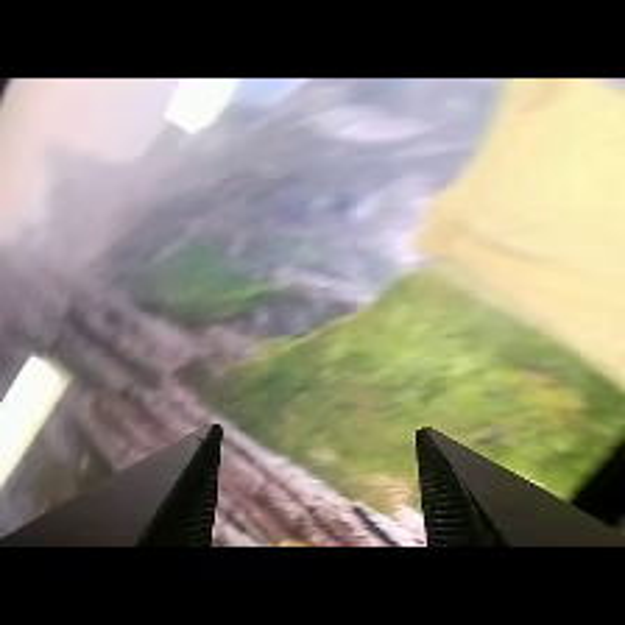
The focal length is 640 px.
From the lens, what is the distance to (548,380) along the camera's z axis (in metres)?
0.510

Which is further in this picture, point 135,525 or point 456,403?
point 456,403

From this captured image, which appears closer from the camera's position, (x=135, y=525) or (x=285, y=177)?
(x=135, y=525)

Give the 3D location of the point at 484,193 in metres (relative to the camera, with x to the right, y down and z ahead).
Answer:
(0.183, -0.134, 0.560)

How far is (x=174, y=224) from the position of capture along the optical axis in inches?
28.50

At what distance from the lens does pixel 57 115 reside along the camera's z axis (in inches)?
33.05

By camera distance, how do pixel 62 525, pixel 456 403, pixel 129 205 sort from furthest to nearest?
pixel 129 205
pixel 456 403
pixel 62 525

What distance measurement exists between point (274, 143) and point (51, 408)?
0.407m

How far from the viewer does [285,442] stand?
24.43 inches

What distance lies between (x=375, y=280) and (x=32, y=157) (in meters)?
0.524

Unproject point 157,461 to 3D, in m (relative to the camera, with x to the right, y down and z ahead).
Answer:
(-0.026, 0.025, 0.141)

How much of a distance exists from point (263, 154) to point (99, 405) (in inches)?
13.32

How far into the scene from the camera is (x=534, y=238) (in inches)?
20.98

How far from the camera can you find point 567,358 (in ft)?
1.656

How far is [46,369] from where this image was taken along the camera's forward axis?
2.569 ft

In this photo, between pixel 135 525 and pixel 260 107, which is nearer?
pixel 135 525

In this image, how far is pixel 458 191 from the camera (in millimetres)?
572

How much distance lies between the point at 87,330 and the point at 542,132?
0.526m

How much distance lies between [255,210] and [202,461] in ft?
1.792

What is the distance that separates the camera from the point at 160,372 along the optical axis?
27.72 inches

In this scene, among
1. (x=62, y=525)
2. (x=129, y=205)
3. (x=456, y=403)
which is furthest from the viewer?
(x=129, y=205)

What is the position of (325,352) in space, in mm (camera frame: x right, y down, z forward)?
(48, 5, 611)

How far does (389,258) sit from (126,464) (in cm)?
36.2
